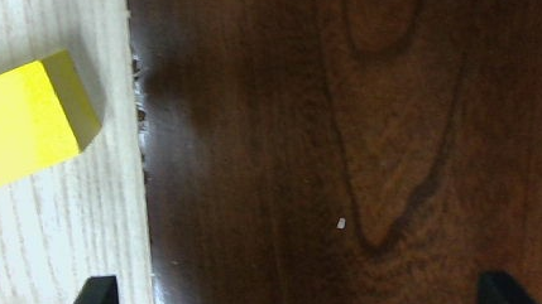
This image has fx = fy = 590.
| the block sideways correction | Left by 11.9 centimeters |
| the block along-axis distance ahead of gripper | 12.1 centimeters |
